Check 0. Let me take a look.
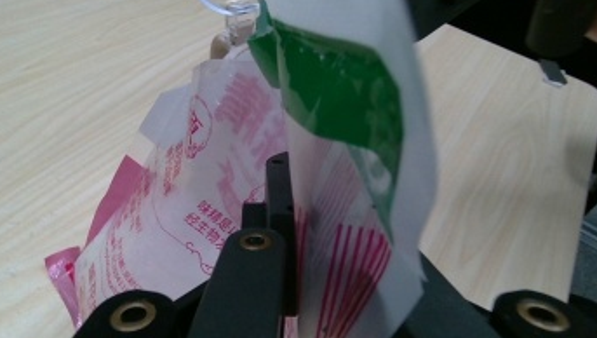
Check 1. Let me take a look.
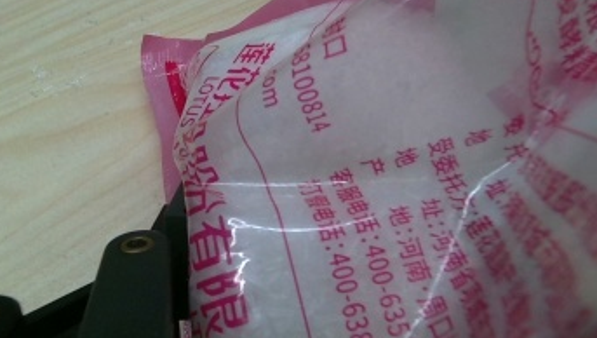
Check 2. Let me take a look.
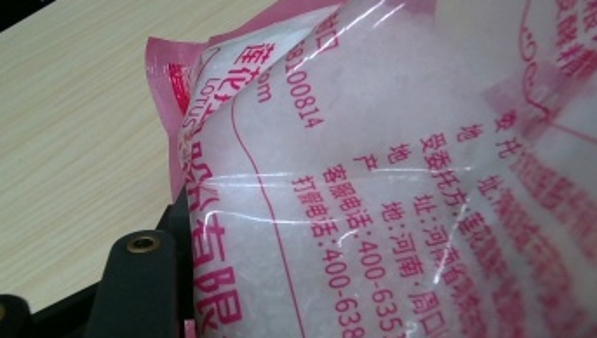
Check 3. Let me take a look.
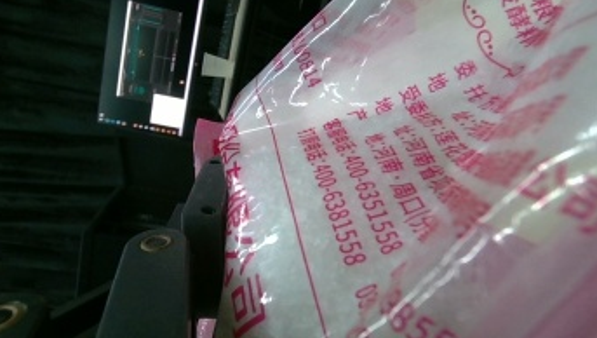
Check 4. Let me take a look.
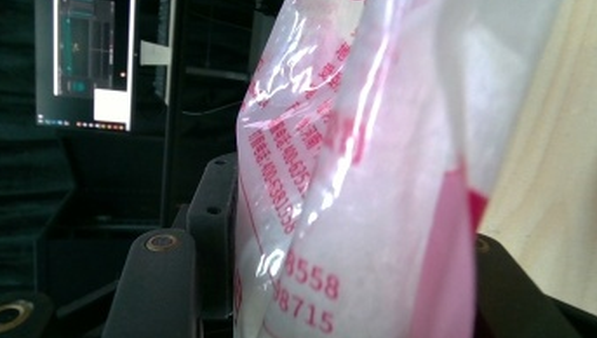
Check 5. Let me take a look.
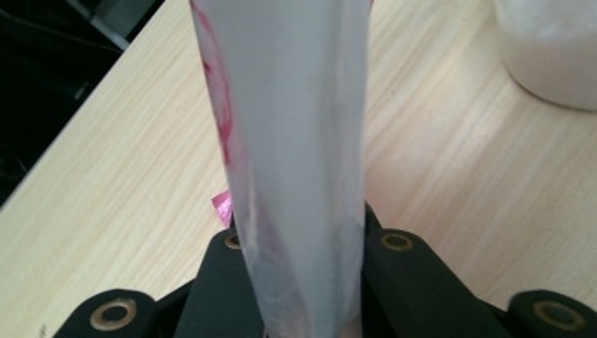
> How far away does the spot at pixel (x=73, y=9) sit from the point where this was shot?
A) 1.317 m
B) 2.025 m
A
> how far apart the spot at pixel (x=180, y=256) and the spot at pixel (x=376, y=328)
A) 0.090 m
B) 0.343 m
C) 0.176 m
C
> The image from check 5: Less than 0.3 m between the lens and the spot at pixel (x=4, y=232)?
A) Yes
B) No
B
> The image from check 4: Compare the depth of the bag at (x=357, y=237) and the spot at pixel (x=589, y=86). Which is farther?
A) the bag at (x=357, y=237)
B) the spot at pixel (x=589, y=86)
B
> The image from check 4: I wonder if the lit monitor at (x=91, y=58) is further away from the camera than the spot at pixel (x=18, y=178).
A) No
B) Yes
A
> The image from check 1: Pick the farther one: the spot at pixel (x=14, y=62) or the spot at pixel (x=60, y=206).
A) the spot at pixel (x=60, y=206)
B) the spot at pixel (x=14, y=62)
B
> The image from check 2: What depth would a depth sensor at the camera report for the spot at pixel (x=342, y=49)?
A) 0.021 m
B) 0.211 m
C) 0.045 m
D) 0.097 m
D
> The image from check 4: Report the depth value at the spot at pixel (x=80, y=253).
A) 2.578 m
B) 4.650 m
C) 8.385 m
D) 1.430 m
D
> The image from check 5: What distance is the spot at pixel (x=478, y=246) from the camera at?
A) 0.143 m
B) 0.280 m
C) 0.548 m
A
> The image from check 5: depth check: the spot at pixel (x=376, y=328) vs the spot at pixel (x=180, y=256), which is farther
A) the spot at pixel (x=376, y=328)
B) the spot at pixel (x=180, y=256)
B
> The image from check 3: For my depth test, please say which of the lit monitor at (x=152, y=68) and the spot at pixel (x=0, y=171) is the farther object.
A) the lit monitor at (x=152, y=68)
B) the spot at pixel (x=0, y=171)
B
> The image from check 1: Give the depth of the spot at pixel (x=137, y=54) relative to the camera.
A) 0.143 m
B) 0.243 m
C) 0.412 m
A
